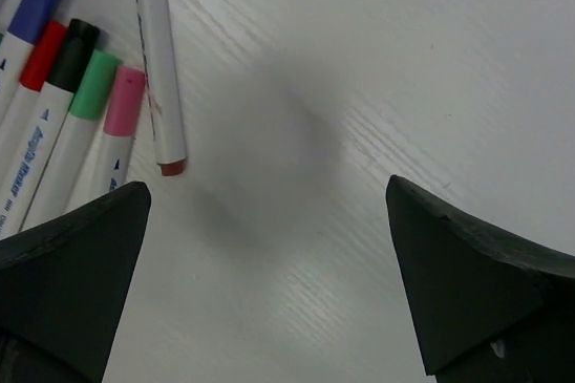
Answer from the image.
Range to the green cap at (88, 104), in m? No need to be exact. around 0.18 metres
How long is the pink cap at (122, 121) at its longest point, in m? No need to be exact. around 0.03 metres
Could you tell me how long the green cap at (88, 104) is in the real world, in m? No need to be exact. around 0.03 metres
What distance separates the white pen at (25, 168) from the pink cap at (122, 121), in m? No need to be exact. around 0.05 metres
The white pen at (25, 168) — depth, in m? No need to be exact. around 0.18 metres
